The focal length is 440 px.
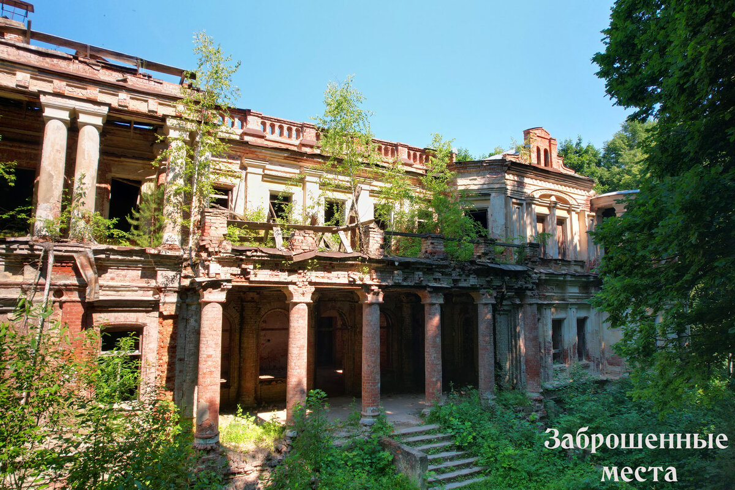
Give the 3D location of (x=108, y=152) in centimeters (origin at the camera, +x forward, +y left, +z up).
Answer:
(1365, 808, 288)

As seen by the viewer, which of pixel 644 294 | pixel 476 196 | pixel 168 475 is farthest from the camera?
pixel 476 196

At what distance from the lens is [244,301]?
14.9 m

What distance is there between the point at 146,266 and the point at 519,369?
13360mm

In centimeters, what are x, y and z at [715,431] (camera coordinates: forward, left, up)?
(1141, -907, -487)

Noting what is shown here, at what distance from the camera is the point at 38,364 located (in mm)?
5965

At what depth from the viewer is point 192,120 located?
1284 cm

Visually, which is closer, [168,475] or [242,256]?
[168,475]

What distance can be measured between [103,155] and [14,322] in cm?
578

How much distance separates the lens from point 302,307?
11469mm

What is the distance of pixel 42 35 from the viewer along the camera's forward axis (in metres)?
12.3

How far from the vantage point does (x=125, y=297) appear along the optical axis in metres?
11.6

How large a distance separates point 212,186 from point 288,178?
343 cm

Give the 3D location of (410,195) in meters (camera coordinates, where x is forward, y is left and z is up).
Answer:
(17.28, -1.71, 1.95)

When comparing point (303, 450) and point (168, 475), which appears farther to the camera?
point (303, 450)

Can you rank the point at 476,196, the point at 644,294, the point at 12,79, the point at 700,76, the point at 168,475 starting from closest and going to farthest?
the point at 168,475 < the point at 700,76 < the point at 644,294 < the point at 12,79 < the point at 476,196

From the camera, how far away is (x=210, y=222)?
10672 millimetres

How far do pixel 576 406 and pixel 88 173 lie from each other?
1632cm

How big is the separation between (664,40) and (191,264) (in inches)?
479

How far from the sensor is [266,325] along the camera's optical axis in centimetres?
1573

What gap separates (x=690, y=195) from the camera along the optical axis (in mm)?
7516

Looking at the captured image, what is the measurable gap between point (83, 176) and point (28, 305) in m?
7.08
